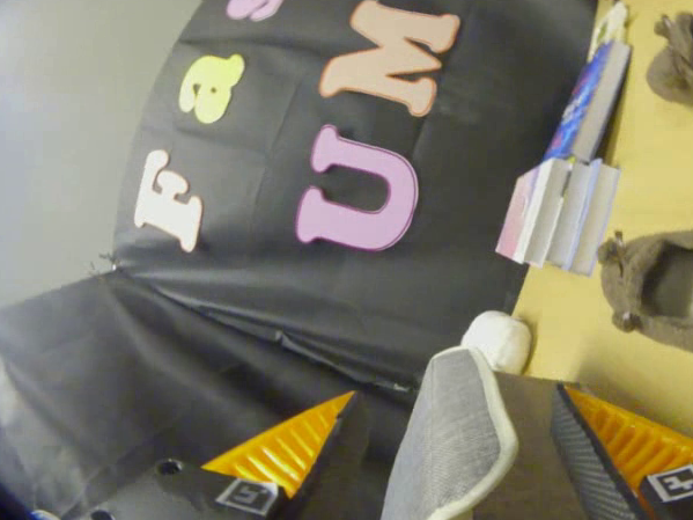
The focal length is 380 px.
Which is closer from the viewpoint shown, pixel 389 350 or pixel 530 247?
pixel 530 247

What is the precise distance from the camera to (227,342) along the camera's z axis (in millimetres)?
1029

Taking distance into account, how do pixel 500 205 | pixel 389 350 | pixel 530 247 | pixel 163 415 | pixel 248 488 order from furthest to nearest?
1. pixel 389 350
2. pixel 500 205
3. pixel 163 415
4. pixel 530 247
5. pixel 248 488

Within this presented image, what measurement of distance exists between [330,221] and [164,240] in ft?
2.010

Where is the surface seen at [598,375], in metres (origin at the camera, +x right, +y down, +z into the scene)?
(0.267, 0.154, 0.332)

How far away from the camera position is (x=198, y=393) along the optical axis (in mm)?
804

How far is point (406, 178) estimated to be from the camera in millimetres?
936

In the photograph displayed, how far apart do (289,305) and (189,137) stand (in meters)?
0.680

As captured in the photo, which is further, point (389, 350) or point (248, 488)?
point (389, 350)

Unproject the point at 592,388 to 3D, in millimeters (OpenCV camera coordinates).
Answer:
(262, 172, 335)

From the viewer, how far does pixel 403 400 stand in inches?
35.47

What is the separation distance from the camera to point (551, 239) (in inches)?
17.66

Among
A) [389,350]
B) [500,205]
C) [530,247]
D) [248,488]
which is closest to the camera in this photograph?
[248,488]

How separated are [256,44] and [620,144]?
105.5cm

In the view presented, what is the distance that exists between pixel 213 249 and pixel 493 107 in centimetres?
92.5

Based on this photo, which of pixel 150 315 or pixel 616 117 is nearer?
pixel 616 117

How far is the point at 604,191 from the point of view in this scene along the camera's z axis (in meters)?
0.413

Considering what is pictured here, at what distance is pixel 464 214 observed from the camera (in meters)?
0.910

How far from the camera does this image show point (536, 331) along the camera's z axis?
0.610 meters

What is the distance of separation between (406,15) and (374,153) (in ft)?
1.573

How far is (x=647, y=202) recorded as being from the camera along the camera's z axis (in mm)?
333

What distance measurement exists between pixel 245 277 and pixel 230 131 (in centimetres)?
49.0

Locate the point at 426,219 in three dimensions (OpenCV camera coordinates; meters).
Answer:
(0.200, -0.118, 0.940)
